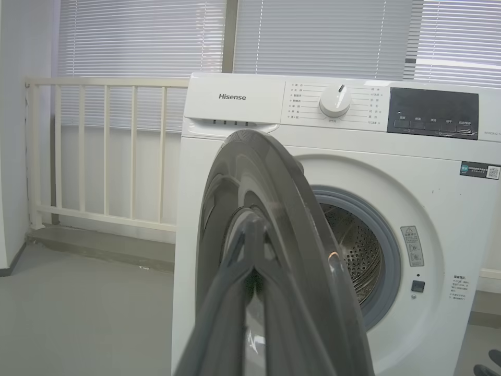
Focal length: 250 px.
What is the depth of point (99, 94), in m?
1.175
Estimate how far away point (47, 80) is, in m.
1.144
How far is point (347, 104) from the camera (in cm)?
44.1
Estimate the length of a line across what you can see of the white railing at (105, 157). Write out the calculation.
Actual span: about 69.4 cm
Endpoints: (105, 221), (107, 78)
Apparent span = sqrt((107 - 105)^2 + (221 - 78)^2) = 143 px
